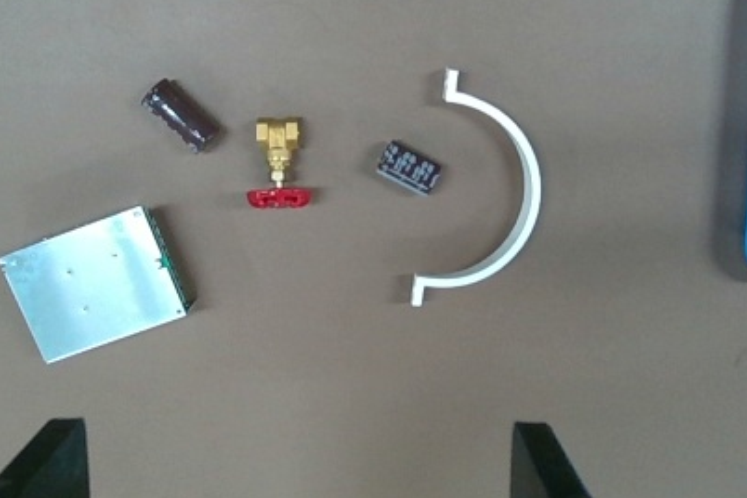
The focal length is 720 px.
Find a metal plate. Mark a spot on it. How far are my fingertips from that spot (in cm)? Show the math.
Where the fingertips would meet: pixel (298, 462), depth ≈ 16.4 cm
Metal plate: pixel (91, 285), depth ≈ 59.0 cm
Ahead = object depth - fingertip depth = 59.0 - 16.4 = 42.6 cm
Right of the fingertips ≈ -19.7 cm
Down from the fingertips ≈ 1.6 cm
Straight-line distance = √(ahead² + right² + down²) = √(42.6² + (-19.7)² + 1.6²) = 47.0 cm
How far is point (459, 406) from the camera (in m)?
0.646
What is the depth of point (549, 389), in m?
0.643
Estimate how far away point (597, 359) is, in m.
0.637
